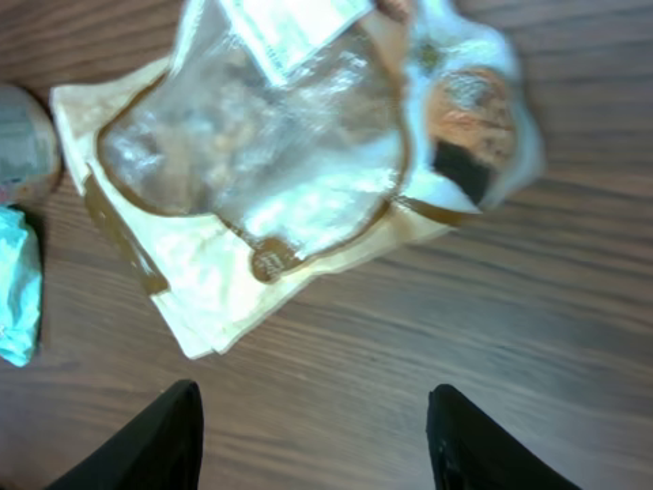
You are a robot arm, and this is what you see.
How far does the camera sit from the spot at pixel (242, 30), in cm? The depth is 14.3 cm.
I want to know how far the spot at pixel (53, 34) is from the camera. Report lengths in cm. 22.8 cm or so.
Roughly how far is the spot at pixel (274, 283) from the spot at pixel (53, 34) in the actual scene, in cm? That's roughly 17.7 cm.
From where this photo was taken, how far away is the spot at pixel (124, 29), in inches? The camera is 8.2 in from the spot at pixel (124, 29).
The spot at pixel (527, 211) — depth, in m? The spot at pixel (527, 211) sits about 0.159 m away.
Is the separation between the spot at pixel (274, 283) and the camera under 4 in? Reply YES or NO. NO.
